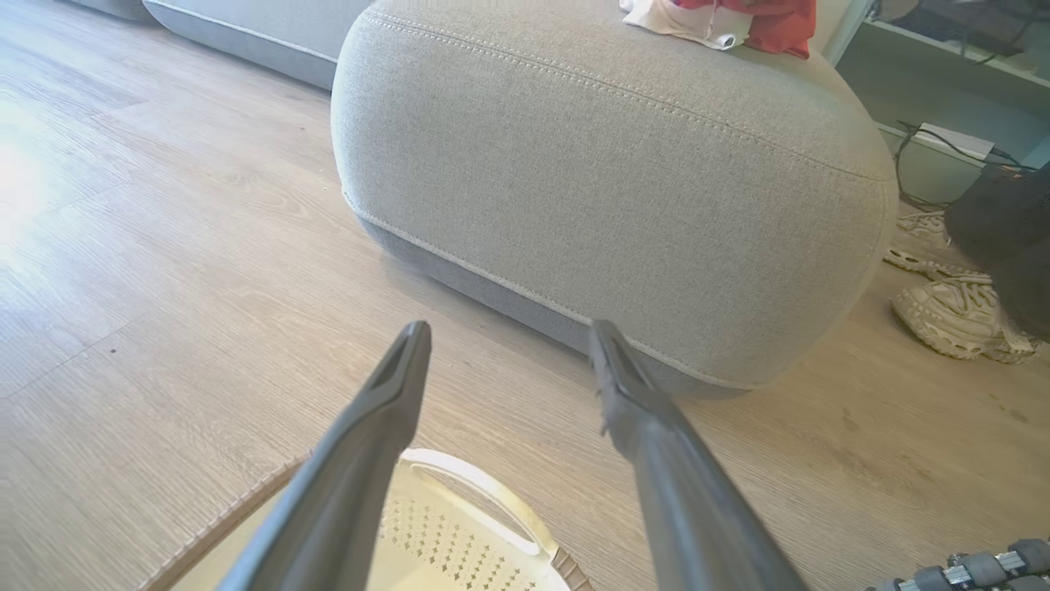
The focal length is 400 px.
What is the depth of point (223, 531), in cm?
21.8
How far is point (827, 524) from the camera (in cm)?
43.5
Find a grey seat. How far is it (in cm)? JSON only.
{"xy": [616, 165], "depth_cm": 33.4}
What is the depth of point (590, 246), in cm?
38.0
